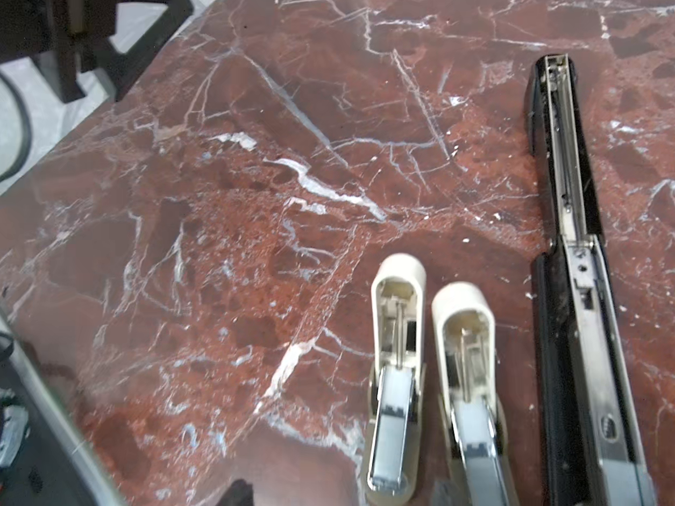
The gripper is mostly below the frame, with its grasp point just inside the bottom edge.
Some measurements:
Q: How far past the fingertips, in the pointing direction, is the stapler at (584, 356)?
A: About 6.6 cm.
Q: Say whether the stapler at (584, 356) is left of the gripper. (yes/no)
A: No.
